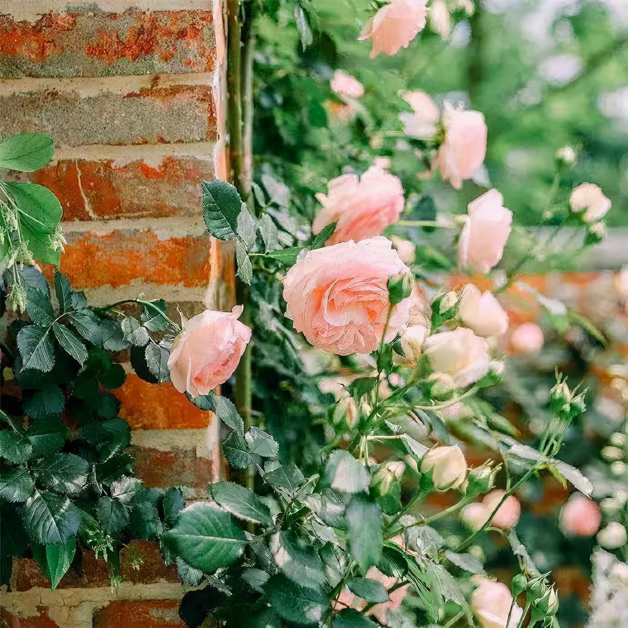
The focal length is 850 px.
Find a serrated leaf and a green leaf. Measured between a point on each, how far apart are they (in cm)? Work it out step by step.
Serrated leaf: at (206, 537), depth ~ 66.0 cm
Green leaf: at (37, 219), depth ~ 71.3 cm
Offset in the image plane ~ 29.4 cm
Depth offset = 71.3 - 66.0 = 5.3 cm
Distance = sqrt(offset in the image plane**2 + depth offset**2) = sqrt(29.4**2 + 5.3**2) = 29.9 cm
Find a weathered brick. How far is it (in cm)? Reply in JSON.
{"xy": [127, 186], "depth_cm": 84.8}
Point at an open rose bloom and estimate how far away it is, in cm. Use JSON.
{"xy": [346, 295], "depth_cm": 68.4}
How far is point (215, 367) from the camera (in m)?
0.711
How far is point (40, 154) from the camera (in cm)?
70.1
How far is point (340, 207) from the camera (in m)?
0.859
